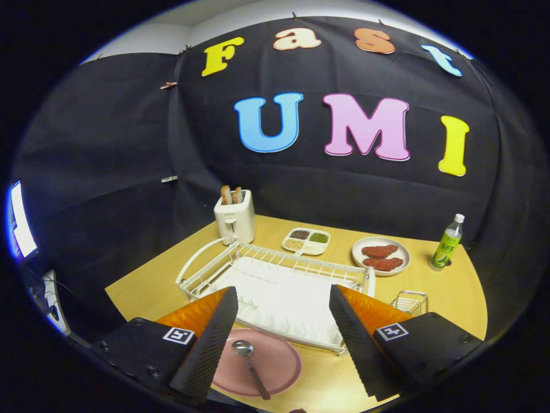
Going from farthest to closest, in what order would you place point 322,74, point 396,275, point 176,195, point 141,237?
1. point 176,195
2. point 141,237
3. point 322,74
4. point 396,275

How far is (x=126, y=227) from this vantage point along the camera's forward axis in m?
0.771

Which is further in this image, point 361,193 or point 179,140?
point 179,140

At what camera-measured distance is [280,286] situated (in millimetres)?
457

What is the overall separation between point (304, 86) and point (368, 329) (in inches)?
34.28

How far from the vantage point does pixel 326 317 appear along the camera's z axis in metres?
0.336

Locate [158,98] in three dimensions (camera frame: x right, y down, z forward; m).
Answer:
(-0.703, -0.739, 0.767)

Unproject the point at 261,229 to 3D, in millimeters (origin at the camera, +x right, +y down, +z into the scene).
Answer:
(-59, 113, 814)

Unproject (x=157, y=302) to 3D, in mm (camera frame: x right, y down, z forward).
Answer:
(-346, 307, 393)

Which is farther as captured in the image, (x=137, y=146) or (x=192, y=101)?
(x=192, y=101)

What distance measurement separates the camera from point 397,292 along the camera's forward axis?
1.216 ft

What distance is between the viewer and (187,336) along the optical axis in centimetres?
6.1

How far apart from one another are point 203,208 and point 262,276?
0.769m

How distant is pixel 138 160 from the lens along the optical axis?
2.583 feet

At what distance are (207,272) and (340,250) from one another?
1.492 feet

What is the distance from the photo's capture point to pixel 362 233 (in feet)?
2.339

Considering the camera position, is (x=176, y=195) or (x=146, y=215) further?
(x=176, y=195)

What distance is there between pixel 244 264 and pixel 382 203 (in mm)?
612

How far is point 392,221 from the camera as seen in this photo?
70.7 centimetres

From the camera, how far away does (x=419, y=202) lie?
62.3 cm

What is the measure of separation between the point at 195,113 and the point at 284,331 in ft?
3.867

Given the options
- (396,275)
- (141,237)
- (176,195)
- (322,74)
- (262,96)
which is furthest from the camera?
(176,195)

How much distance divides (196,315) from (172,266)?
1.918ft
